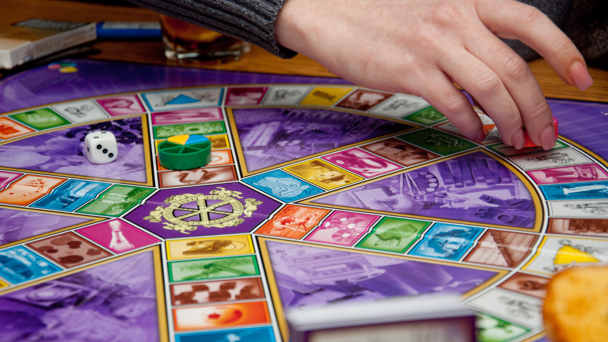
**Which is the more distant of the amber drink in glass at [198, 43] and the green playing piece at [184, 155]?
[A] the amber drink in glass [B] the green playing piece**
A

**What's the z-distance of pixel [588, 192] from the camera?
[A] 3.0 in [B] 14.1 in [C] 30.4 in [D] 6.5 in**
B

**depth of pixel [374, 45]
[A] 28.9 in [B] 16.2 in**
B

